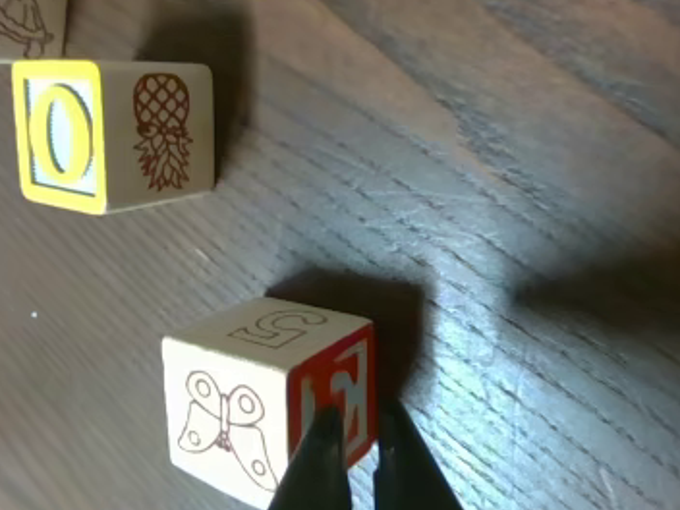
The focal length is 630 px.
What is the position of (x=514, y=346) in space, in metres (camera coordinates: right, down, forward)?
(0.031, 0.016, 0.113)

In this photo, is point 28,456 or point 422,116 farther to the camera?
point 28,456

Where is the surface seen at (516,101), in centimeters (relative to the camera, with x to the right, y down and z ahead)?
(2.9, -2.6, 10.3)

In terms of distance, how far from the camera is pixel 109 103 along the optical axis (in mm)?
117

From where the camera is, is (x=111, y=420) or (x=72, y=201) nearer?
(x=72, y=201)

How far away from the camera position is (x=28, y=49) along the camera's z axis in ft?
0.512

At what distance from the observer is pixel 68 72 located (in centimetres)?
11.8

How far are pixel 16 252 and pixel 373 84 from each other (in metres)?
0.139

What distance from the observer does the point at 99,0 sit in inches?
6.00

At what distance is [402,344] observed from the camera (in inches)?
4.97

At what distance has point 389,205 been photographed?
12.1 centimetres

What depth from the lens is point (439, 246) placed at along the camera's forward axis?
0.117m

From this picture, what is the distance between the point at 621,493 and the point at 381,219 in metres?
0.064

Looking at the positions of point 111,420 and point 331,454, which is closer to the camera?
point 331,454

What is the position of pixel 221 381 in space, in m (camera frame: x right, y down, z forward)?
(-0.021, 0.022, 0.112)

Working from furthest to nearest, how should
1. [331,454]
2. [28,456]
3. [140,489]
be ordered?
1. [28,456]
2. [140,489]
3. [331,454]

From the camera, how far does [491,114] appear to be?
0.348 ft

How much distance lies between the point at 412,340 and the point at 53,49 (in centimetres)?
12.0

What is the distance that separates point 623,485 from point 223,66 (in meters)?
0.113

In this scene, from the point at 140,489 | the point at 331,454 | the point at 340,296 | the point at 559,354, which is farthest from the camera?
the point at 140,489

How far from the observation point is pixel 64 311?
0.189 metres

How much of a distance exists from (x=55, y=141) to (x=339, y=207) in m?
0.059

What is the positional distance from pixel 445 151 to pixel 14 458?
20.0cm
